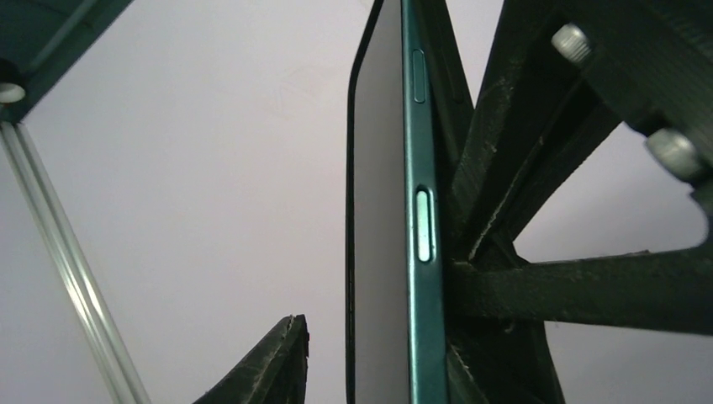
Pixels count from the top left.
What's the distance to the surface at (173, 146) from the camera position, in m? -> 0.525
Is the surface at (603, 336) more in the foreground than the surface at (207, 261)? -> Yes
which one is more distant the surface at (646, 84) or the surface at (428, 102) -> surface at (428, 102)
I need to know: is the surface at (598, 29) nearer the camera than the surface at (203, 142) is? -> Yes
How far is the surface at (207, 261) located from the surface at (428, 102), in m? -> 0.485
